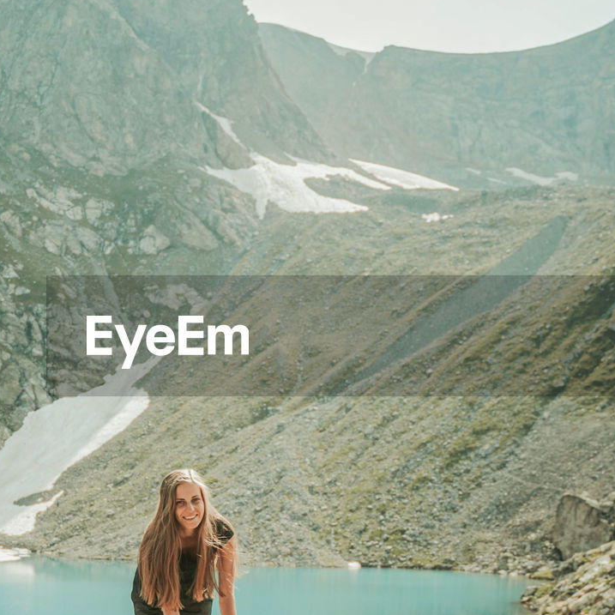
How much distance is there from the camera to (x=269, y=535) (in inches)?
2894

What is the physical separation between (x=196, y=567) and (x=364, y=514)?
69517mm

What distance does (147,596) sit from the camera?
643 centimetres

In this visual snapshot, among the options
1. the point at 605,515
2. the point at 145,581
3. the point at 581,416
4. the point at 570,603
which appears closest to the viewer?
the point at 145,581

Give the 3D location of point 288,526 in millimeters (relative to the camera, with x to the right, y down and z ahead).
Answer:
(-1648, 18655, 73890)

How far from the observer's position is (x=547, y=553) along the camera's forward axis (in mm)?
63473

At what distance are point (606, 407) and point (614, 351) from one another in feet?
25.4

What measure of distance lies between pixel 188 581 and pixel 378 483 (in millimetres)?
71356

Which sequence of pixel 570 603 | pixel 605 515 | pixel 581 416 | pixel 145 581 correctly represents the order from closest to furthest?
pixel 145 581, pixel 570 603, pixel 605 515, pixel 581 416

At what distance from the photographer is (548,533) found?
64.6 meters

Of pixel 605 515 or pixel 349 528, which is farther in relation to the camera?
pixel 349 528

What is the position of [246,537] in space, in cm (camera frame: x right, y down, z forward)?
(-522, 1969, 7383)

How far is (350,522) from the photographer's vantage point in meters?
73.5

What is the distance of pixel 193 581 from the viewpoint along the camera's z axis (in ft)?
21.6

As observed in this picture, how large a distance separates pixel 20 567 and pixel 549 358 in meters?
50.7

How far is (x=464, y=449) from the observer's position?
2975 inches

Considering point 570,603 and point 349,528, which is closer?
point 570,603

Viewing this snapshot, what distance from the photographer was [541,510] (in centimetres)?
6648

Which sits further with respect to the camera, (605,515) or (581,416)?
(581,416)

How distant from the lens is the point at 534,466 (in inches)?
2751

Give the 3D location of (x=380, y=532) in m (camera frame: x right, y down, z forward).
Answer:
(5.85, 18.39, 71.65)

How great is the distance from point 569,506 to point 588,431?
9612 mm

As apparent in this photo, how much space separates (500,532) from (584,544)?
762cm
